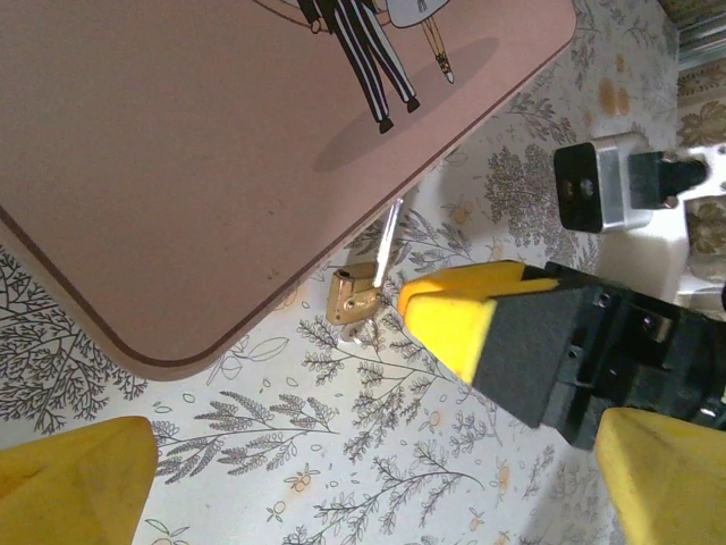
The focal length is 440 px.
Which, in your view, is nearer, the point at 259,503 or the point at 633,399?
the point at 633,399

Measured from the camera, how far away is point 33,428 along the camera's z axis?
0.480 ft

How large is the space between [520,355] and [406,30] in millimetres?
122

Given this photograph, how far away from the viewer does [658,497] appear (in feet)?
0.247

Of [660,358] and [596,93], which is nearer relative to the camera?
[660,358]

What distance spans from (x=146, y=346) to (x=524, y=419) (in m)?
0.143

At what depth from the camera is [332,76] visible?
12.1cm

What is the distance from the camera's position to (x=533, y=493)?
34.6 centimetres

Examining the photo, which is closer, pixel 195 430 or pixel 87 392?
pixel 87 392

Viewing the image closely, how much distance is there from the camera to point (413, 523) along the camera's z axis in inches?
10.26

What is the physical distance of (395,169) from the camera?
0.447 ft

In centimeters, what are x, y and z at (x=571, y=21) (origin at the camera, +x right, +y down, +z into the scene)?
(9.7, -11.9, 20.7)

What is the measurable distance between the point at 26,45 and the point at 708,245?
723 mm

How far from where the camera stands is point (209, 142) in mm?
99

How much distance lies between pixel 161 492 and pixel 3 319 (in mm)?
85

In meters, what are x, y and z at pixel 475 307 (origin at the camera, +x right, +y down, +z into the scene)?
(0.041, 0.013, 0.168)

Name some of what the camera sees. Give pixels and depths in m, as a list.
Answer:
- padlock (354, 298): 0.221 m
- pink box (226, 148): 0.102 m

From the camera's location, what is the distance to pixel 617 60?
1.497 ft
